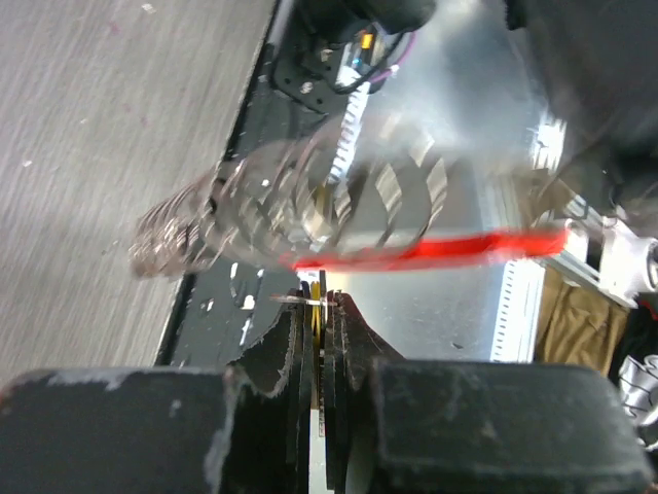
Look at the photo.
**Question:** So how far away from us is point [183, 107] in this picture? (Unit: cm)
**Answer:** 34.2 cm.

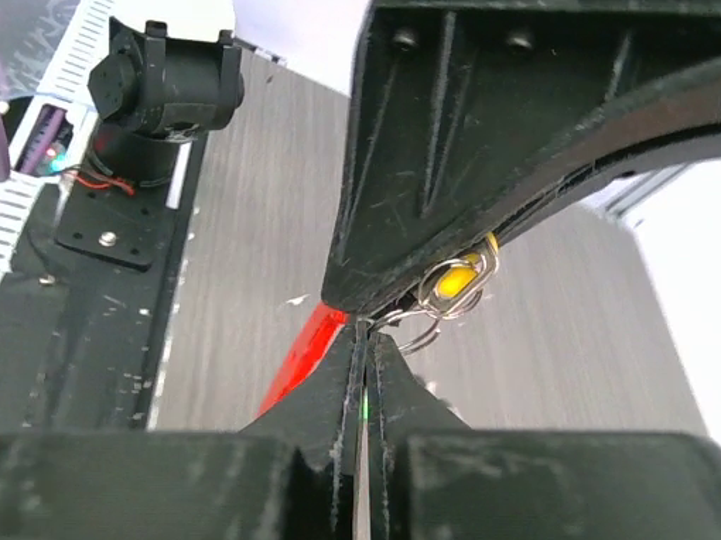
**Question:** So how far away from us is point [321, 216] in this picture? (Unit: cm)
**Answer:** 55.5 cm.

